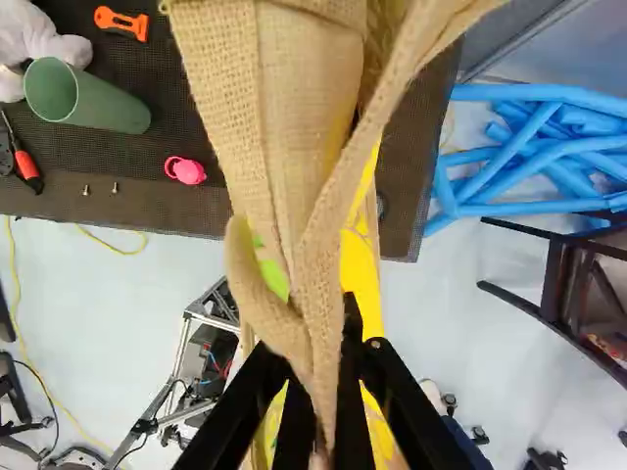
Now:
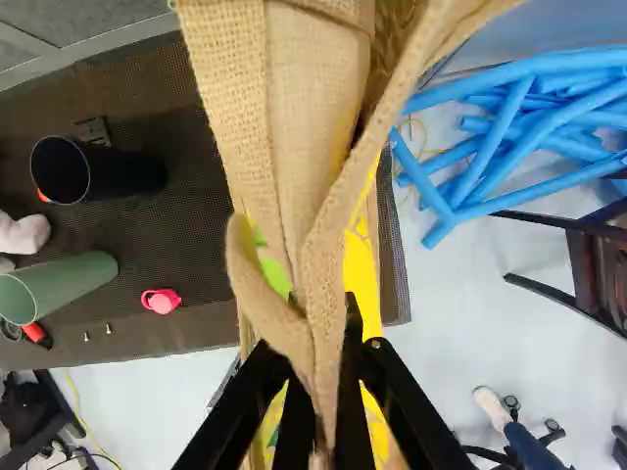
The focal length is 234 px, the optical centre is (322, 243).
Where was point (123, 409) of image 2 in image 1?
[66, 322]
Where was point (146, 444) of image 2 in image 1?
[80, 365]
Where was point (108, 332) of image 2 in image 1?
[113, 191]
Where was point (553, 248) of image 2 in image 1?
[528, 266]
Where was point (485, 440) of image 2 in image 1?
hidden
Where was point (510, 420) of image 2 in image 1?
[447, 416]
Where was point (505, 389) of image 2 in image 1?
[447, 386]
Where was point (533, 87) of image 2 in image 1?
[555, 114]
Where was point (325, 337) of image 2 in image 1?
moved
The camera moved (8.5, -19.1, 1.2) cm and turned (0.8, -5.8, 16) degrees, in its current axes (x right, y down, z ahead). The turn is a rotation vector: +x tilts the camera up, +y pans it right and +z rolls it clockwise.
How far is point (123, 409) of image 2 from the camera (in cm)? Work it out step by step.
Match in image 1: (66, 322)
Lens distortion: too large to triangulate
Estimated depth ~ 141.3 cm
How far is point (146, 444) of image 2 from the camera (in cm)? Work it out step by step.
Match in image 1: (80, 365)
Lens distortion: too large to triangulate
Estimated depth ~ 147.5 cm
